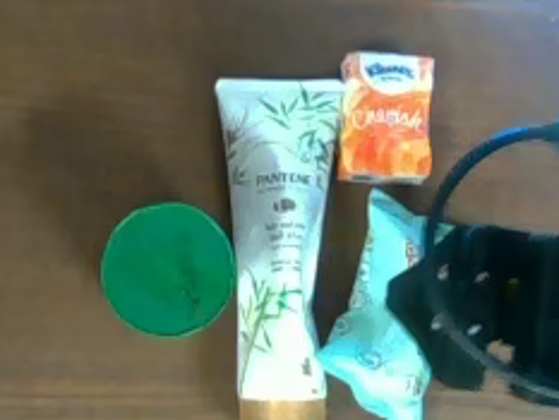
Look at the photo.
- How far into the scene is pixel (94,308), counting from the camera? No need to be exact.
- Depth: 45 cm.
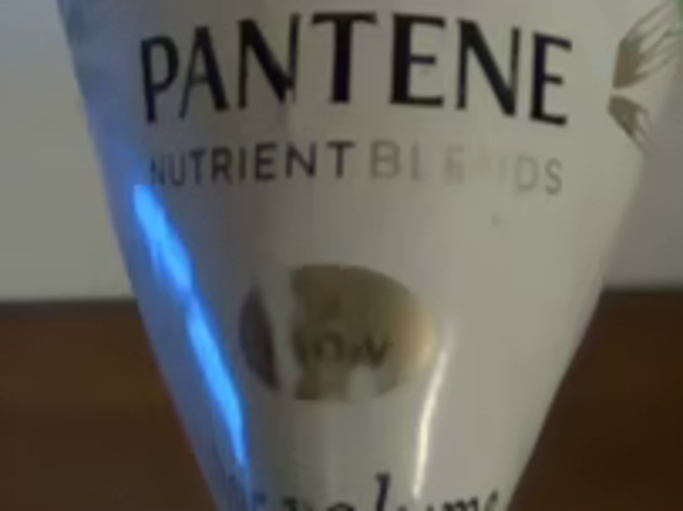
- How far into the scene is pixel (139,492), counting from the camera? No need to be exact.
- Depth: 34 cm.
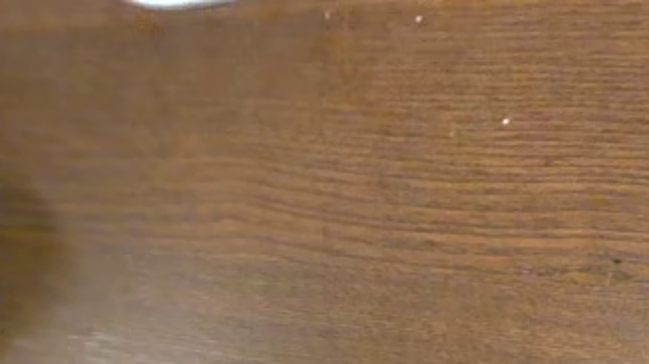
- How far into the scene is pixel (413,223), counting from the camera? No need to be exact.
- Depth: 26 cm.
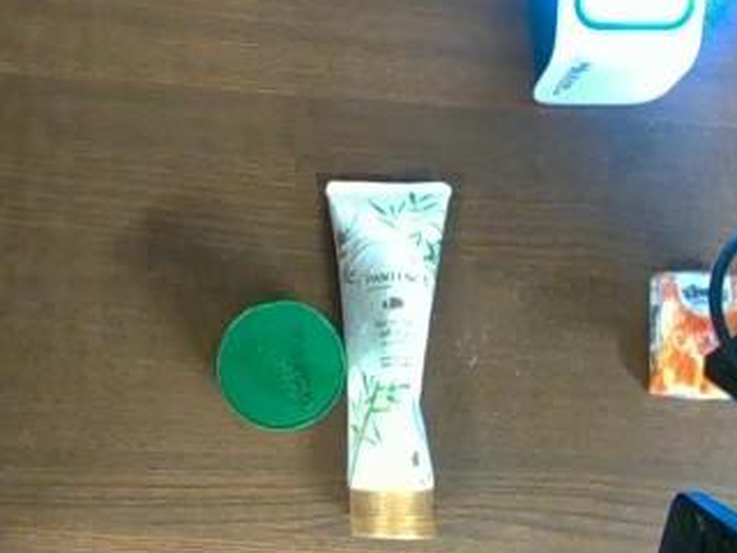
- How far into the scene is pixel (401,222), counting from the camera? No need to be exact.
- Depth: 46 cm.
